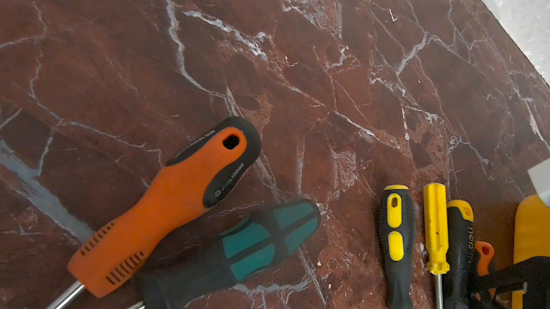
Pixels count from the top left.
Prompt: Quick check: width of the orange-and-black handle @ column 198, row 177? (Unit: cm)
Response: 2 centimetres.

